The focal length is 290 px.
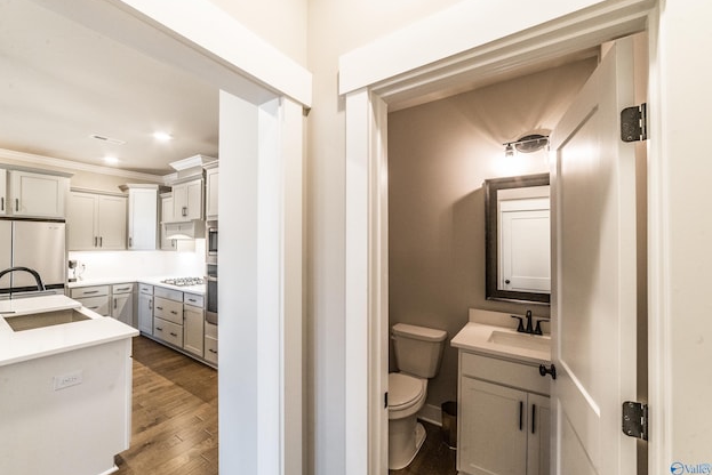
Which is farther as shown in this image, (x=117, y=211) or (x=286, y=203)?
(x=117, y=211)

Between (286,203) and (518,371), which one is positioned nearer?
(286,203)

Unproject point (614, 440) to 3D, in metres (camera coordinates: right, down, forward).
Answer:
(0.64, 0.50, 0.71)

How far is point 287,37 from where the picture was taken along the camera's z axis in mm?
1041

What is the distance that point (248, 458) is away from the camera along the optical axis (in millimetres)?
1242

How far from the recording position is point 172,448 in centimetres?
209

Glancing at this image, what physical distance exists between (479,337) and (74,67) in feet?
10.6

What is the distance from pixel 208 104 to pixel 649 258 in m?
2.94

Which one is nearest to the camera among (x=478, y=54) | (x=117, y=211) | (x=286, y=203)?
(x=478, y=54)

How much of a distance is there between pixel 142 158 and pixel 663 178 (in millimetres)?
5108

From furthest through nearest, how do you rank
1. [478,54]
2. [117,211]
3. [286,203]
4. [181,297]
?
1. [117,211]
2. [181,297]
3. [286,203]
4. [478,54]

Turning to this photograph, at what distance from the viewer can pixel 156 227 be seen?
177 inches

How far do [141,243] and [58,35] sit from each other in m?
3.59

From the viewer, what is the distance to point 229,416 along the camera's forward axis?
4.31 feet

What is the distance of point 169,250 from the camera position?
468cm

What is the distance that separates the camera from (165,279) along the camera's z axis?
15.3 ft

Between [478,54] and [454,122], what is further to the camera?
[454,122]

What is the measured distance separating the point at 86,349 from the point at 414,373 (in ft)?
7.20

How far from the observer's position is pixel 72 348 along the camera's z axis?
1.68m

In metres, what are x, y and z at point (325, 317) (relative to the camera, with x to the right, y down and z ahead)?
(-0.11, 0.30, 1.05)

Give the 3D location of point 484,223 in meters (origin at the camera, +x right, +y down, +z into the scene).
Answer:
(0.96, -0.11, 2.15)

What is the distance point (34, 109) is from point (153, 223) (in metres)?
2.19

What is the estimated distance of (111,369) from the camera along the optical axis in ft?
6.20
